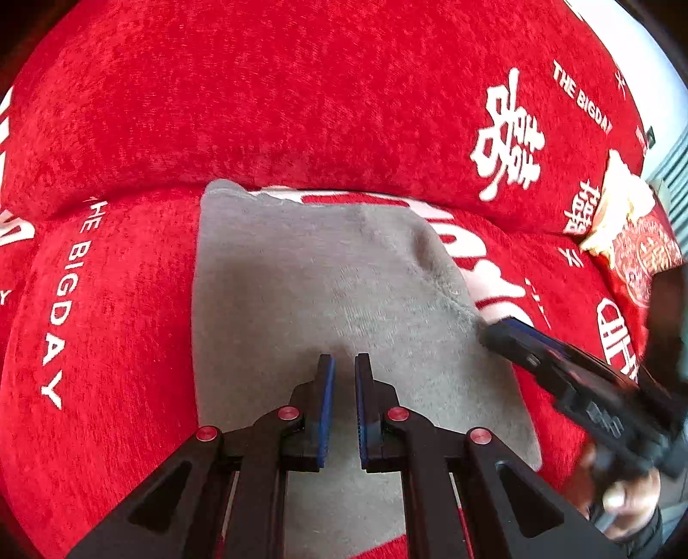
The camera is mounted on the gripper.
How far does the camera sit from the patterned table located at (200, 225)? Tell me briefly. I'd need a view that shows the patterned table, and this one doesn't.
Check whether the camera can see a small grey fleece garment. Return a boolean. True
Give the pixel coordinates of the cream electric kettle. This image doesn't seem to have a cream electric kettle in it.
